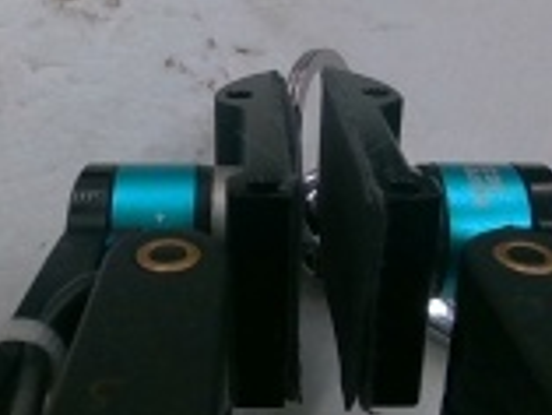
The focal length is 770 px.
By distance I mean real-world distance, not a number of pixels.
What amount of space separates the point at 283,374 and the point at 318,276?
2.5 centimetres

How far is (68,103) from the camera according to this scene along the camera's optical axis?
0.120 meters

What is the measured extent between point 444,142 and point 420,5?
3.2 centimetres

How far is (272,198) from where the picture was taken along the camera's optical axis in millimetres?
78

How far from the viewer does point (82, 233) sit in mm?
82

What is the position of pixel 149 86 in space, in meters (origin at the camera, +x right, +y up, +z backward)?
(-0.021, 0.020, -0.126)

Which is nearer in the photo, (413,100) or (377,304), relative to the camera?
(377,304)

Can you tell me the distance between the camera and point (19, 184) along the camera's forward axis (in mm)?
112

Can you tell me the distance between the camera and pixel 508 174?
8.6 centimetres

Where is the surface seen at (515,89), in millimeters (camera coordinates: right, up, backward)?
(46, 23, -150)

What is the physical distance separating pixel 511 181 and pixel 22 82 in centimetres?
7.6

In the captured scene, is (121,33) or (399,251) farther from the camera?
(121,33)

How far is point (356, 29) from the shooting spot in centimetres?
14.5

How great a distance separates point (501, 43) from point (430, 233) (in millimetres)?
89

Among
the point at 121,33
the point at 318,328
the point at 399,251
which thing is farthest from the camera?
the point at 121,33

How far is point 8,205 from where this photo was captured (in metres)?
0.110

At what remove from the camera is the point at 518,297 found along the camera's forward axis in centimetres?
6.8

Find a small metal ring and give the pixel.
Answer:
(304, 72)
